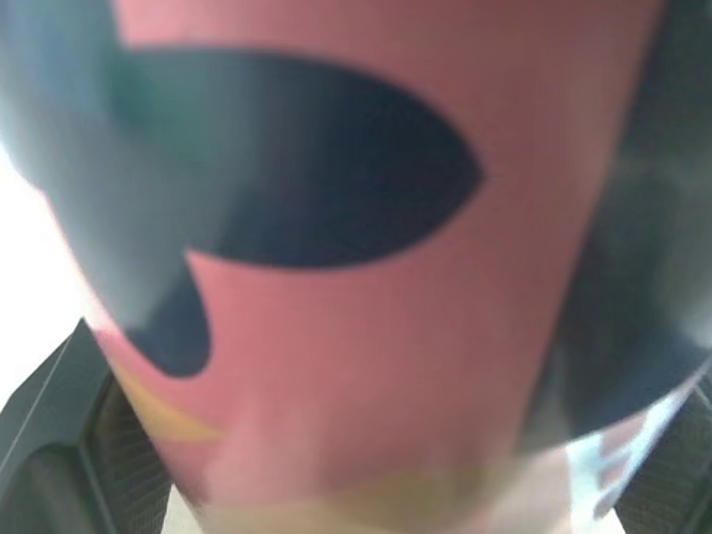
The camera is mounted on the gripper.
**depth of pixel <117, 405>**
2.4 inches

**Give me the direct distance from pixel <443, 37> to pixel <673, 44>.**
0.6 inches

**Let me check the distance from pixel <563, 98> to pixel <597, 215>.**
0.4 inches

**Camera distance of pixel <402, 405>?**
2.0 inches

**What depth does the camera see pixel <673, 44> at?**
1.4 inches

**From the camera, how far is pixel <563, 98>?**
1.4 inches

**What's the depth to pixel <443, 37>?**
1.3 inches

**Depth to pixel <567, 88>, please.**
1.4 inches

